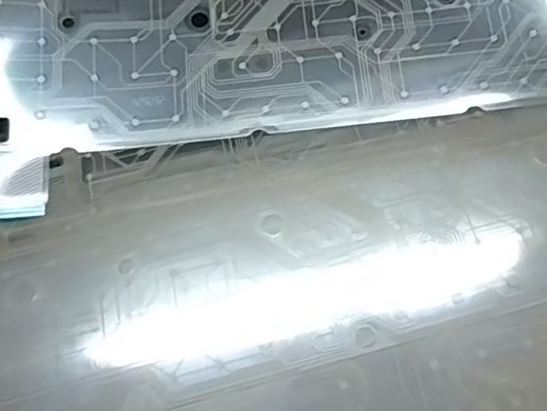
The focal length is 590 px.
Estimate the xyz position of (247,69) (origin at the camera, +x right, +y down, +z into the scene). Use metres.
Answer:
(-0.013, -0.068, 0.285)

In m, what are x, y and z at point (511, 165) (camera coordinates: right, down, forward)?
(0.106, -0.019, 0.260)

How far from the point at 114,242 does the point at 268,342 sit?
0.08 meters

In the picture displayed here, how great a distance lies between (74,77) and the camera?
28.5cm

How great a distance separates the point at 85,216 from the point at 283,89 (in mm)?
107

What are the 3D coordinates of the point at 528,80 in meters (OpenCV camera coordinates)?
(0.122, -0.060, 0.272)

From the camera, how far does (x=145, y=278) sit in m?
0.26

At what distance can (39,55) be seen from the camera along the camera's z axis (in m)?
0.28

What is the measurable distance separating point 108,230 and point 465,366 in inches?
6.21

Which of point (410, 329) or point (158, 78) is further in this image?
point (158, 78)

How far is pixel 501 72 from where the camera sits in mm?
273

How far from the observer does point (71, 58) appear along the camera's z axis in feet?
0.94

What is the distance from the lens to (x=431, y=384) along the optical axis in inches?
9.23

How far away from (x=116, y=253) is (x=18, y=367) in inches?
2.17

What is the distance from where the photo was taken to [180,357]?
0.806ft

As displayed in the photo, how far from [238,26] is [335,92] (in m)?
0.06

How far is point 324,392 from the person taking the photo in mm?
237

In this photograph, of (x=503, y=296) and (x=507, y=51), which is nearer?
(x=503, y=296)

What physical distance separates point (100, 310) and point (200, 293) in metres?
0.04

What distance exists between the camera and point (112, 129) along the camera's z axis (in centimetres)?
28.3
